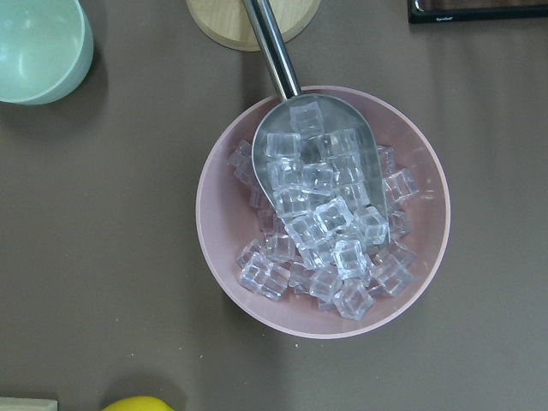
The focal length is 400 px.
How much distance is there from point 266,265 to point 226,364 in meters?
0.13

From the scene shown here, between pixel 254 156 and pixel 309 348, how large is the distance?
207 mm

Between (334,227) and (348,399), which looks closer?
(334,227)

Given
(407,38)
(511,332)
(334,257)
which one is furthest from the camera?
(407,38)

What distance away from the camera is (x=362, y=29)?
0.42 metres

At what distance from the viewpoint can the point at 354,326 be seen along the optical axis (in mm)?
311

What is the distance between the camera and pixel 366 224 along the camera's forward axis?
314 mm

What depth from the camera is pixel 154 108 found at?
0.43m

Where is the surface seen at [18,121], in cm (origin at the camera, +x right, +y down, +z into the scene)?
(-28.7, -9.3, 44.1)

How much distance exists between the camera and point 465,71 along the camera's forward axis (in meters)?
0.41

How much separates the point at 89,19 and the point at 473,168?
446 millimetres

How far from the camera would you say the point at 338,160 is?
322 millimetres

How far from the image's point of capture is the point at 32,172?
17.14 inches

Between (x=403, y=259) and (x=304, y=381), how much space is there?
0.543 ft

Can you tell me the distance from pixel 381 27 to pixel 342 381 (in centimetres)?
36.6

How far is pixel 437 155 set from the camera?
1.322 feet

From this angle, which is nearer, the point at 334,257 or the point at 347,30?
the point at 334,257

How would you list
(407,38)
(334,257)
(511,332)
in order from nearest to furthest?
(334,257) < (511,332) < (407,38)

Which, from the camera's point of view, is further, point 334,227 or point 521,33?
point 521,33

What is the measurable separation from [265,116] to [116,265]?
0.783ft

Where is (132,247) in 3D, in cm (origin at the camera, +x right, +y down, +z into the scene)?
(-15.2, 4.5, 42.1)

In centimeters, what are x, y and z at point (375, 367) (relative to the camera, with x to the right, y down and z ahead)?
(9.9, 16.2, 39.2)

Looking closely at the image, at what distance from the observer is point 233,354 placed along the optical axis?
1.324 ft
